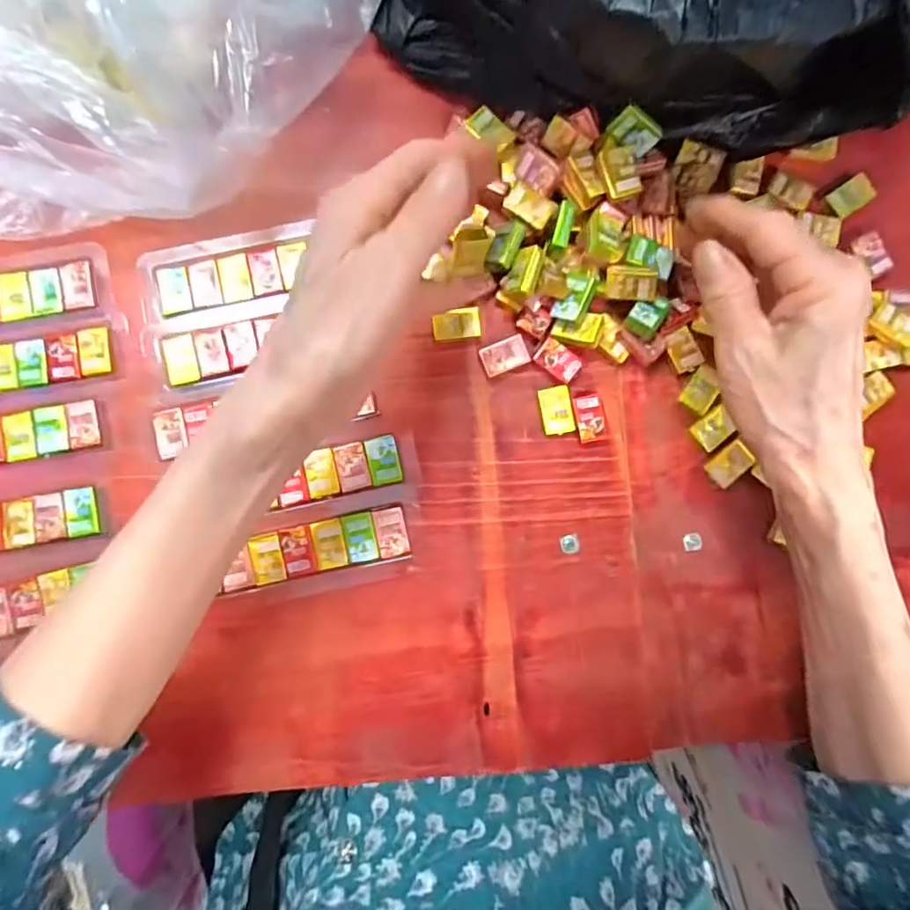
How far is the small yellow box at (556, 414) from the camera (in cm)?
30.5
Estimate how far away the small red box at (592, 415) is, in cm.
30.4
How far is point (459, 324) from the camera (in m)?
0.30
